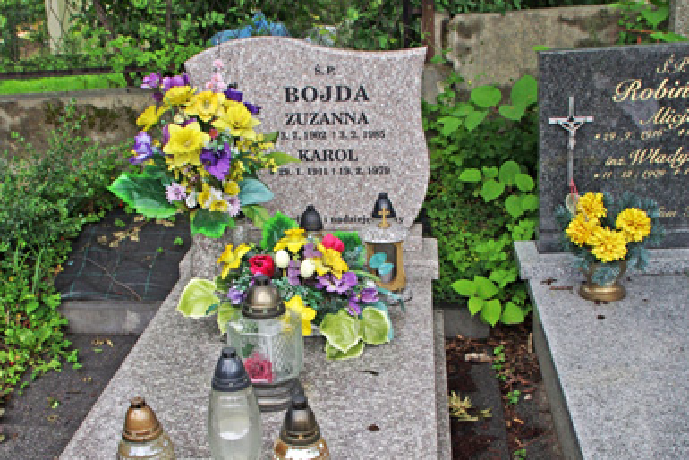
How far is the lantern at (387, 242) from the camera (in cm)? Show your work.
Endpoints: (382, 192), (385, 289)
True size: about 31.1 cm
Size in pixels = sqrt((385 - 382)^2 + (289 - 192)^2) = 97 px
Focal length: about 860 px
Distance from the camera = focal length * true size / size in pixels = 860 * 31.1 / 97 = 275.7 cm
